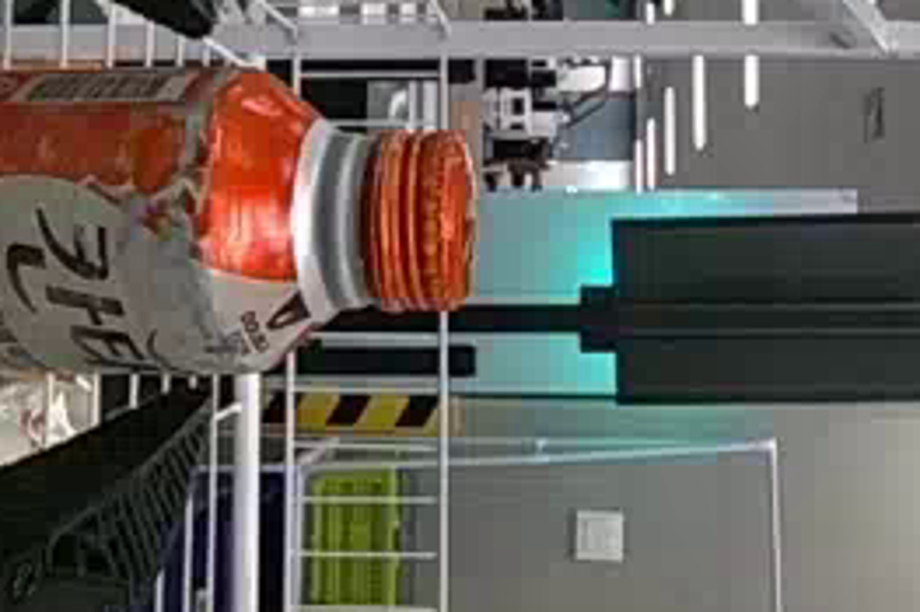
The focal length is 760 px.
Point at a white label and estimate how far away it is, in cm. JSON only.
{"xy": [57, 292], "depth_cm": 13.6}
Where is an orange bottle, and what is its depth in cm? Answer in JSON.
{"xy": [138, 222], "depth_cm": 13.1}
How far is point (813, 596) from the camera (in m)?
1.928
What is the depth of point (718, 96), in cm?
701.0
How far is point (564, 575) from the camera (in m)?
1.965
